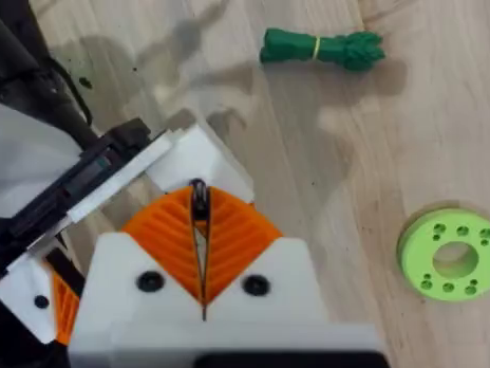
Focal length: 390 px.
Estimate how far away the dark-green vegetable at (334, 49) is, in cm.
32.1
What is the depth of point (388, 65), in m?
0.34
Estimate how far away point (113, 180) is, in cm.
20.5
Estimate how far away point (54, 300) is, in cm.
24.8
